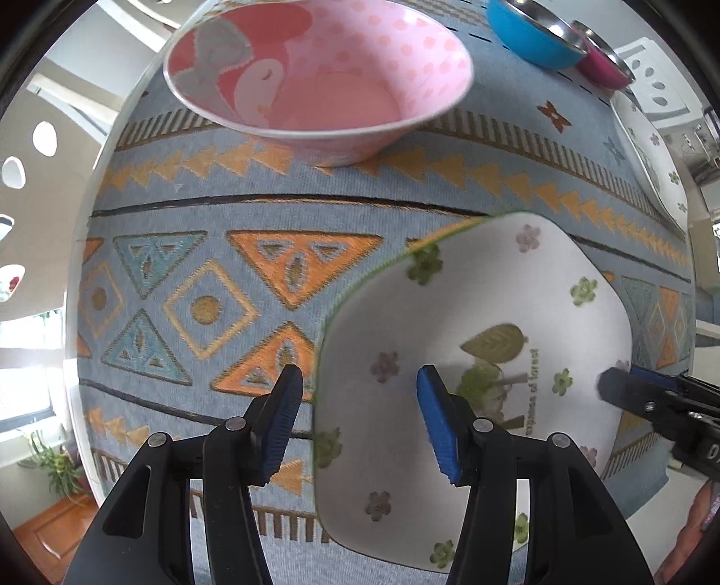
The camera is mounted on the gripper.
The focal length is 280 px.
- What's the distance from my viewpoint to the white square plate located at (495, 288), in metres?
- About 0.118 metres
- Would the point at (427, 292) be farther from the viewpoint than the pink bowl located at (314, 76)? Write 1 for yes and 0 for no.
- 0
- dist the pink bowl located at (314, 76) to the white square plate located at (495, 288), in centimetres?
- About 17.5 centimetres
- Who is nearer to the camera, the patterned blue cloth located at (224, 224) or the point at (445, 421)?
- The point at (445, 421)
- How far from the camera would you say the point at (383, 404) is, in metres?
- About 0.117 metres
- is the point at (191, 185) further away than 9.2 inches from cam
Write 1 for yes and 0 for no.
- 0
